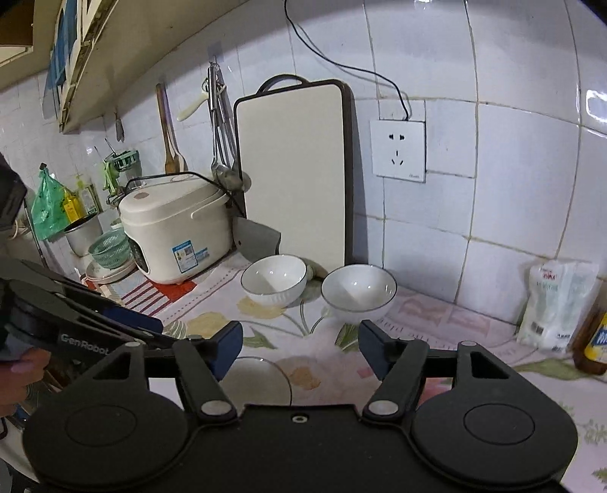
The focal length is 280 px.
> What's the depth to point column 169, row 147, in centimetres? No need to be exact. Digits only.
77
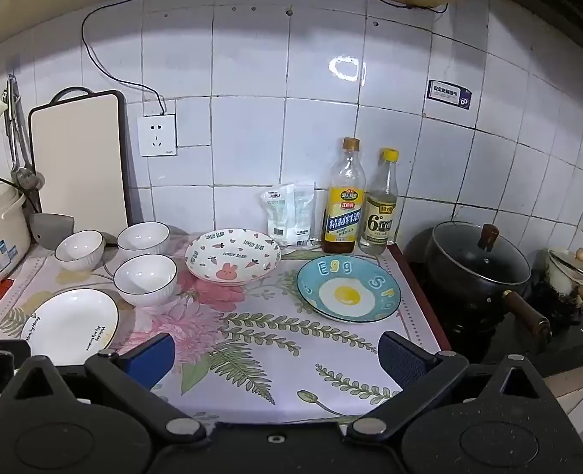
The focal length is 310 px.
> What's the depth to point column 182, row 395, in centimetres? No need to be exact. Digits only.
38
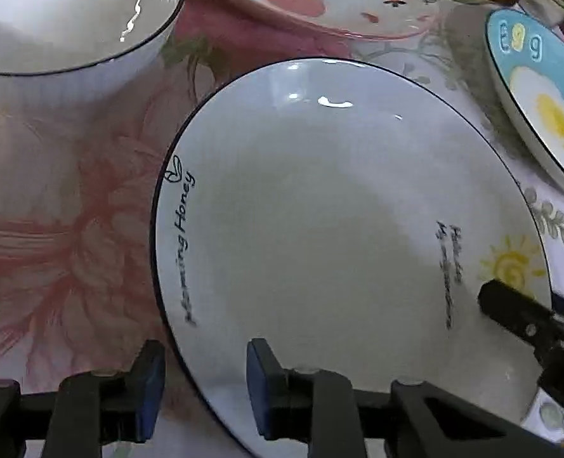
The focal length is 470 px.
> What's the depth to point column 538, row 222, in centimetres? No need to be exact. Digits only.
29
